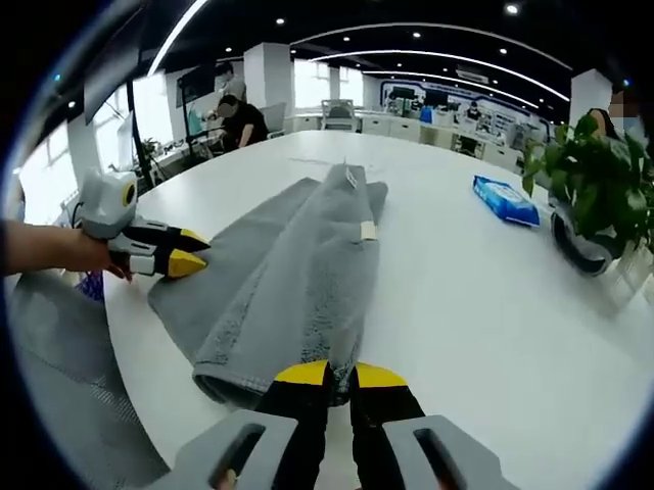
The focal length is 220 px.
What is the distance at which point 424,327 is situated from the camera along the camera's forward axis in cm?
16.7

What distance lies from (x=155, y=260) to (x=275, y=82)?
14.635 feet

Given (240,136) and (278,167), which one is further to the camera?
(240,136)

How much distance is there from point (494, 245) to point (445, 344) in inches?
7.80

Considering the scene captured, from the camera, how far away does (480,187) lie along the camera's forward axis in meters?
0.39

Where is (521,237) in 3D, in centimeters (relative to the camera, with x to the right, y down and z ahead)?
(32.7, -4.4, 27.5)

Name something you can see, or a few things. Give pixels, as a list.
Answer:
- plant (599,195)

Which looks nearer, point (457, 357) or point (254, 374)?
point (254, 374)

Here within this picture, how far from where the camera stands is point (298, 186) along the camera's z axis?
0.38 meters

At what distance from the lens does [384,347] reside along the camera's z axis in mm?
155

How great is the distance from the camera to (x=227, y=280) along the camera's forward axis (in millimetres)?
205

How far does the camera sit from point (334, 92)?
4.66m

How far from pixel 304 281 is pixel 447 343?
0.13 metres

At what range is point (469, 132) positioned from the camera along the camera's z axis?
2175mm

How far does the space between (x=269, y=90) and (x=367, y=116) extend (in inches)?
85.81

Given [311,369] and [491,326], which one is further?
[491,326]

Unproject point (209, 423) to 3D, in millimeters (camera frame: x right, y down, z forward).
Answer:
(-90, 116, 102)

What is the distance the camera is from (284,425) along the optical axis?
53 mm
